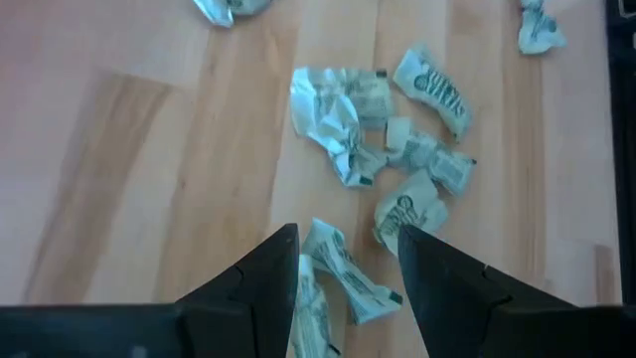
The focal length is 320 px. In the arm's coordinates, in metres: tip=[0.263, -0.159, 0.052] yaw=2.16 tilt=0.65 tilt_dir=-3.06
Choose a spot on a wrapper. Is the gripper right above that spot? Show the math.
Wrapper: at (338, 273)
Spot straight below the gripper: (313, 241)
Error right in the picture ≈ 0.011 m
Error up in the picture ≈ -0.014 m
Picture right, in the arm's axes = (cos(yaw), sin(yaw)) = (cos(2.16), sin(2.16)) = (-0.556, 0.831)
Picture up, in the arm's axes = (-sin(yaw), cos(yaw)) = (-0.831, -0.556)
Move = error right · picture right + error up · picture up = 0.011 · (-0.556, 0.831) + (-0.014) · (-0.831, -0.556) = (0.006, 0.017) m
Target = tip + move = (0.263, -0.159) + (0.006, 0.017) = (0.269, -0.142) m
Distance to move = √(0.006² + 0.017²) = 0.018 m
Lined up (within 0.02 m)? 0.018 < 0.02, so yes
